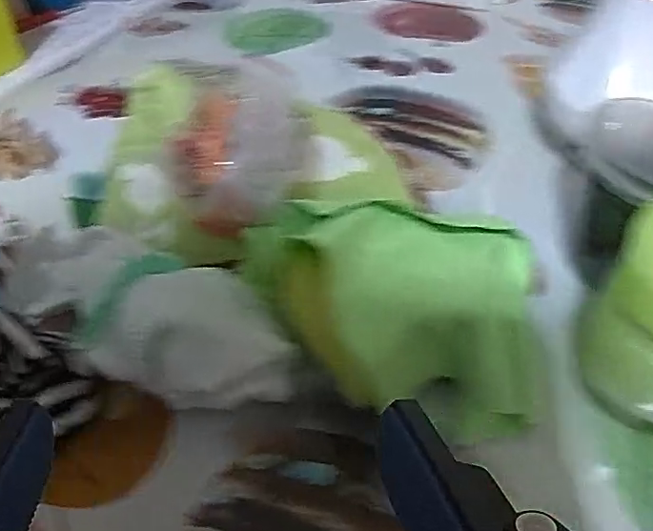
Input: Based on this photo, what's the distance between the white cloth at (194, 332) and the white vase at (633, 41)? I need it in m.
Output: 0.221m.
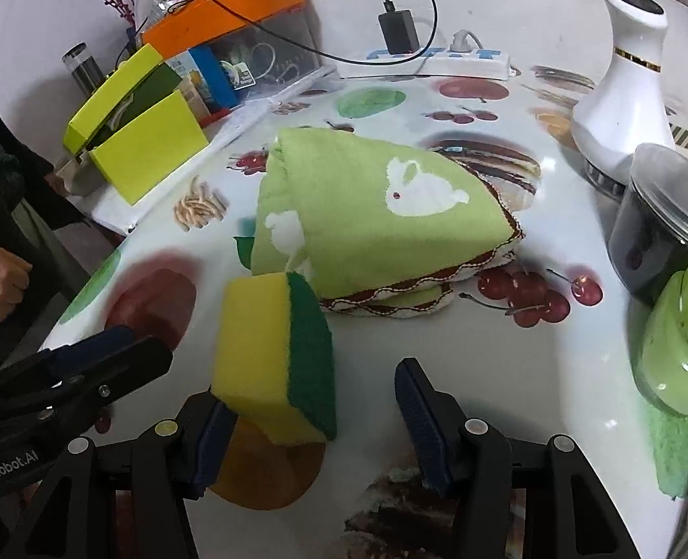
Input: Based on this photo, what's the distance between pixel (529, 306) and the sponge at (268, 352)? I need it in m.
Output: 0.117m.
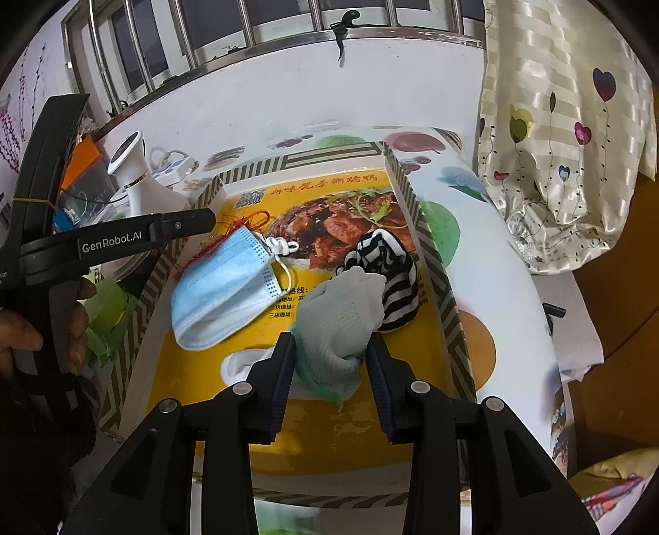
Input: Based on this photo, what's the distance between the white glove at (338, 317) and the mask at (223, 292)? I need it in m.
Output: 0.087m.
